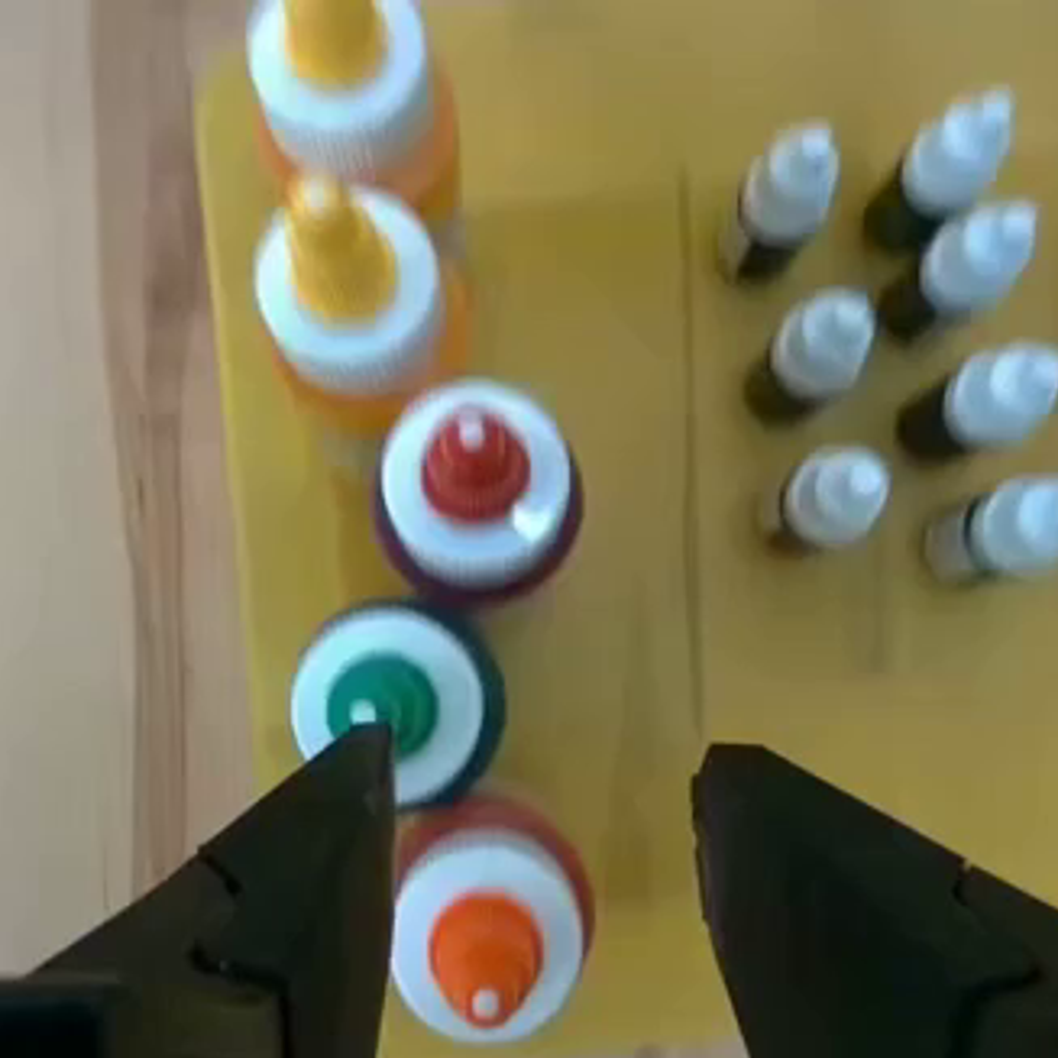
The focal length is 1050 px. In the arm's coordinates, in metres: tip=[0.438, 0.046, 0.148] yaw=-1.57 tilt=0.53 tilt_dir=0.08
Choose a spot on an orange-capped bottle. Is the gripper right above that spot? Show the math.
Orange-capped bottle: at (493, 926)
Spot straight below the gripper: (534, 779)
Error right in the picture ≈ -0.008 m
Error up in the picture ≈ -0.020 m
Picture right, in the arm's axes = (cos(yaw), sin(yaw)) = (cos(-1.57), sin(-1.57)) = (0.001, -1.000)
Picture up, in the arm's axes = (-sin(yaw), cos(yaw)) = (1.000, 0.001)
Move = error right × picture right + error up × picture up = -0.008 × (0.001, -1.000) + (-0.020) × (1.000, 0.001) = (-0.020, 0.008) m
Goal = tip + move = (0.438, 0.046) + (-0.020, 0.008) = (0.418, 0.054) m
Distance to move = √((-0.020)² + 0.008²) = 0.022 m
Lined up (within 0.02 m)? 0.022 ≥ 0.02, so no
